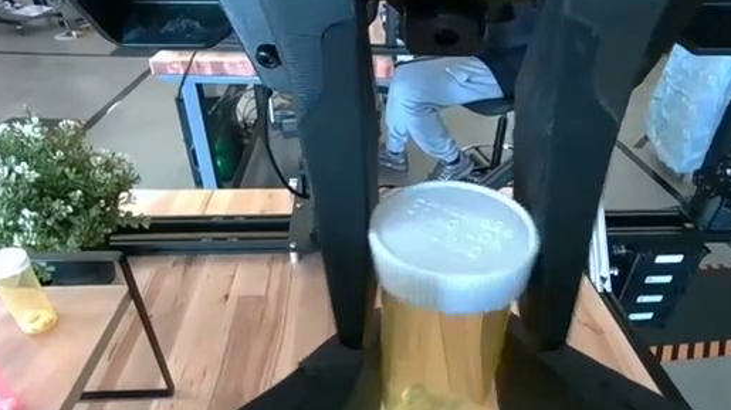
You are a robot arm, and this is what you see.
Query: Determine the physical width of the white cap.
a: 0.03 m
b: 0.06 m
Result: a: 0.03 m
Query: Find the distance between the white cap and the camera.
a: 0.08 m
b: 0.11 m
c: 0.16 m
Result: a: 0.08 m
